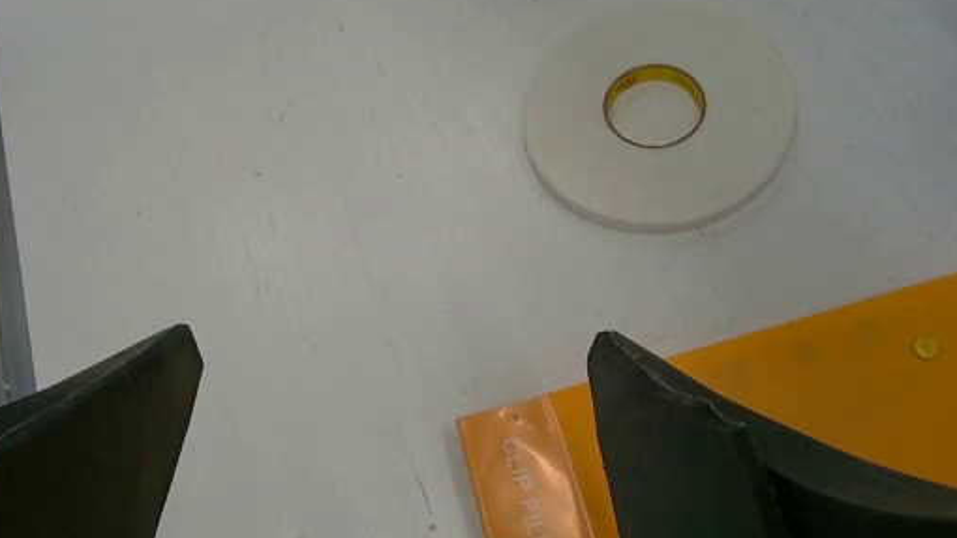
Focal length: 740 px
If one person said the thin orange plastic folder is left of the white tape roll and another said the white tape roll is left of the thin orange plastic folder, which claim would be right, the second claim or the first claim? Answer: The second claim.
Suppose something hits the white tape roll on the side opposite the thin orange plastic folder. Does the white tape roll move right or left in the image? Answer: Right.
